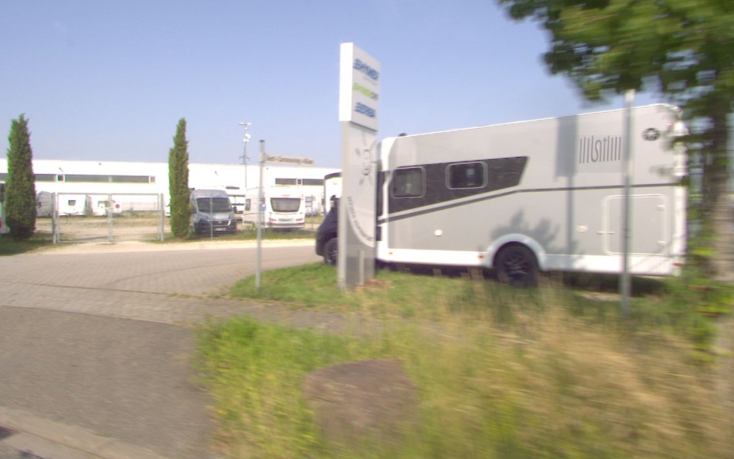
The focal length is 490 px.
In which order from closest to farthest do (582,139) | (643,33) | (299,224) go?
(643,33) → (582,139) → (299,224)

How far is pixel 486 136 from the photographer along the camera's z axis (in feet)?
28.4

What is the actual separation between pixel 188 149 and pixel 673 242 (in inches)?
770

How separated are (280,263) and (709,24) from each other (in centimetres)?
1114

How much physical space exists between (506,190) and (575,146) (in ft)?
4.17

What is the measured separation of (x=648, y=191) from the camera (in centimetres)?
727

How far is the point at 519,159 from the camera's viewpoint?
27.4 ft

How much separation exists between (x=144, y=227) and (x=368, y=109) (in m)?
27.0

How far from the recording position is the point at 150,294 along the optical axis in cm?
809

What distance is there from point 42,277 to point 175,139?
41.2 feet

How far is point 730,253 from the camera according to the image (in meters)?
2.70

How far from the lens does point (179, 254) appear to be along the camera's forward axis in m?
14.8

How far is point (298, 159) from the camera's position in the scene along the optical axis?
8215mm

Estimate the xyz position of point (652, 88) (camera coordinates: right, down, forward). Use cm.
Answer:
(139, -66, 242)

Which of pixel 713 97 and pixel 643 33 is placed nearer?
pixel 643 33

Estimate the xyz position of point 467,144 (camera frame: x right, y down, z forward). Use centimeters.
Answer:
(182, -148, 890)

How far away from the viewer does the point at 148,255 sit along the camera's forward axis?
14543 mm

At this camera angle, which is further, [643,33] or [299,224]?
[299,224]

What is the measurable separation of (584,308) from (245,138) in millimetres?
40954

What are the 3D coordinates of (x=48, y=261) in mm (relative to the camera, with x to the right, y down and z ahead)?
(-8529, 829, 12931)

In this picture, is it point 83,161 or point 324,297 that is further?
point 83,161

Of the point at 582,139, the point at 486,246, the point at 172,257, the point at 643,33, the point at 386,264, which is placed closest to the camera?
the point at 643,33

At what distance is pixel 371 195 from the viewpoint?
356 inches
